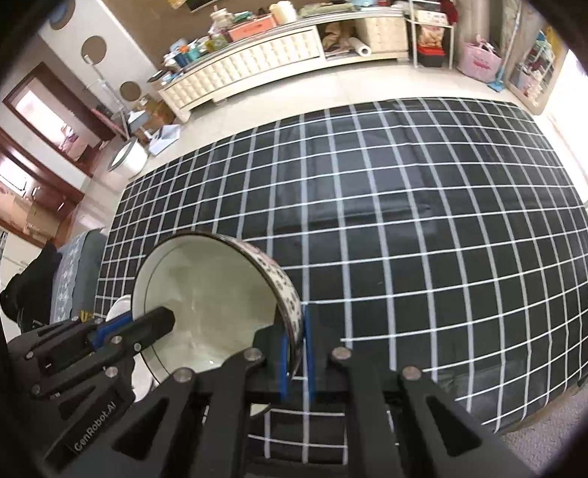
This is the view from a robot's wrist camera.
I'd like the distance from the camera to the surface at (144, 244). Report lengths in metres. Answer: ~0.418m
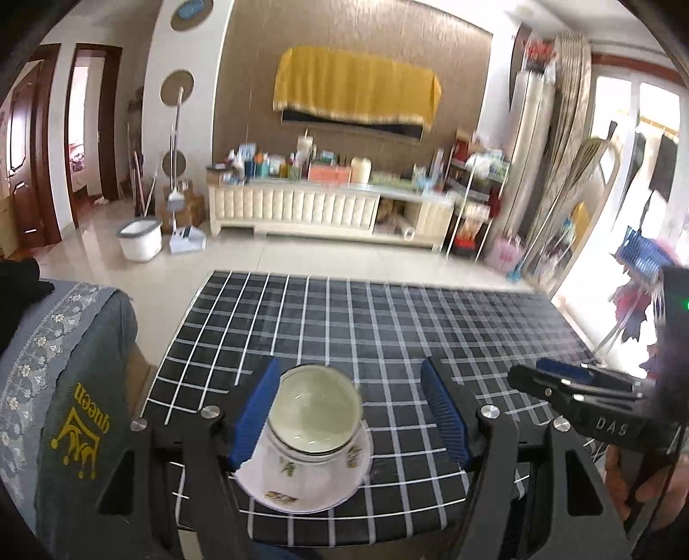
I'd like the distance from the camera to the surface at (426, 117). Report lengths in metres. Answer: ~1.606m
